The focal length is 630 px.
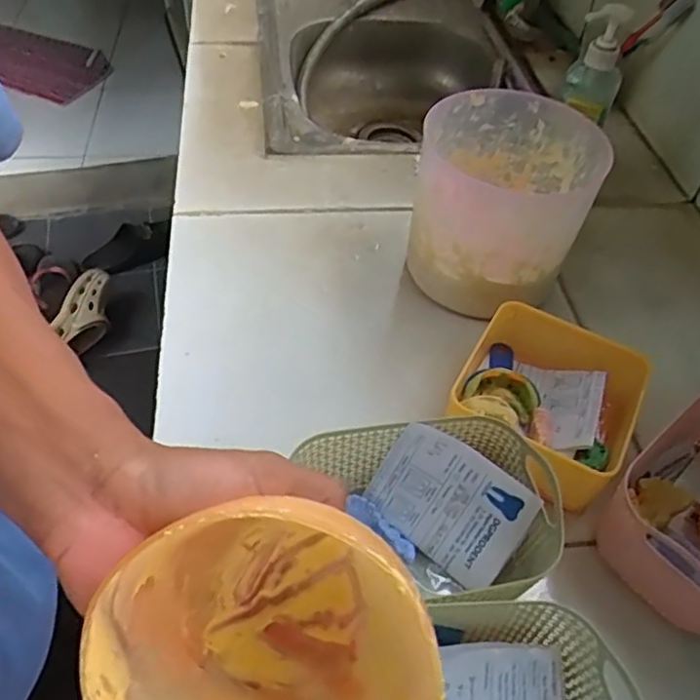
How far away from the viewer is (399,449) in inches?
17.61

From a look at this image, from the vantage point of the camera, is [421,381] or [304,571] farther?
[421,381]

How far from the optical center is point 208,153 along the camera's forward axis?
0.761m

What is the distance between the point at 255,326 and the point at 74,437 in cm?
49.2

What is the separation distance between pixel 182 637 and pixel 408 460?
0.220 m

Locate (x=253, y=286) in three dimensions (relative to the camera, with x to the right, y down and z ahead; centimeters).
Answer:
(-10.9, -7.3, 72.0)

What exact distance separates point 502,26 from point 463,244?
2.049 feet

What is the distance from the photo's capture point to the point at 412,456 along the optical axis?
44.7 cm

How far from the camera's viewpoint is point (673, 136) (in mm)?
803

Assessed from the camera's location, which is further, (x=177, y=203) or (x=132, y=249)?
(x=132, y=249)

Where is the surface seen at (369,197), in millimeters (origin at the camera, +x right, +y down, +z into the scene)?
(23, -176, 728)

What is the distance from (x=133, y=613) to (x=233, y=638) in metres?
0.054

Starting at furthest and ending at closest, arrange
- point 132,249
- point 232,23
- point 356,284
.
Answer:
point 132,249 > point 232,23 > point 356,284

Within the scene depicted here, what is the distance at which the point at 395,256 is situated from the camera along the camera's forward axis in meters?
0.658

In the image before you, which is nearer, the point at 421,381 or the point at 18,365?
the point at 18,365

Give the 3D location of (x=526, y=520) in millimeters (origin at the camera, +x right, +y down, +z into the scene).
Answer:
(117, 112, 416)

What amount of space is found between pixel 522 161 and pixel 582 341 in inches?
8.44

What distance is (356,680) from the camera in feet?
0.863

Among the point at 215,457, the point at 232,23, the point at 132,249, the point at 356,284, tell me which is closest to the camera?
the point at 215,457

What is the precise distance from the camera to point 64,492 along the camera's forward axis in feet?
0.799

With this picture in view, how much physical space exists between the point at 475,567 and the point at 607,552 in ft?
0.321

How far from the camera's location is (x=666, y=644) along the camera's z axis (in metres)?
0.441

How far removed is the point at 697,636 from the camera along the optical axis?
1.409 ft
